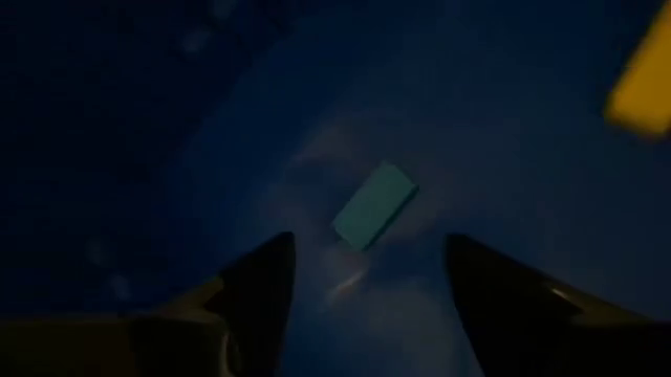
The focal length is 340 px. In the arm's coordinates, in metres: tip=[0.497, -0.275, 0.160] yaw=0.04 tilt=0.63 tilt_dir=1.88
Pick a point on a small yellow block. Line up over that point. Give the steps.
Small yellow block: pixel (640, 101)
Spot straight below the gripper: (389, 261)
Gap right in the image ~ 0.146 m
Gap up in the image ~ 0.086 m
Image right, in the arm's axes = (cos(yaw), sin(yaw)) = (cos(0.04), sin(0.04)) = (0.999, 0.040)
Image up, in the arm's axes = (-sin(yaw), cos(yaw)) = (-0.040, 0.999)
Move = gap right * image right + gap up * image up = 0.146 * (0.999, 0.040) + 0.086 * (-0.040, 0.999) = (0.142, 0.092) m
Goal = tip + move = (0.497, -0.275) + (0.142, 0.092) = (0.639, -0.183) m
Distance to move = sqrt(0.142**2 + 0.092**2) = 0.169 m
Already lined up (within 0.02 m)? 0.169 >= 0.02, so no
